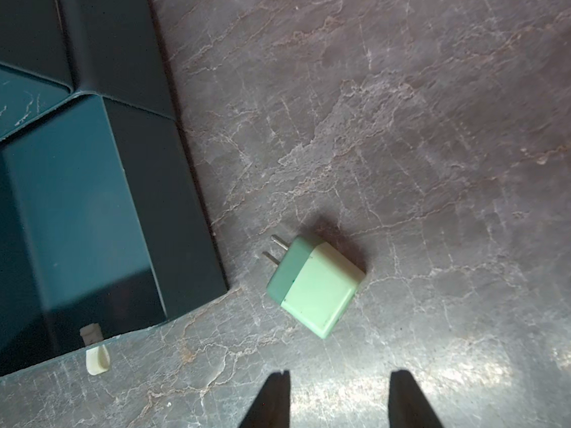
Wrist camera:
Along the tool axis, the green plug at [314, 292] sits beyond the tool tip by 9 centimeters.
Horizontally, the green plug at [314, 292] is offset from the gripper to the left.
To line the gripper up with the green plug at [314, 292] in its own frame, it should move 1 centimeter to the left and 4 centimeters down.
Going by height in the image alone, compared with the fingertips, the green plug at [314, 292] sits higher.
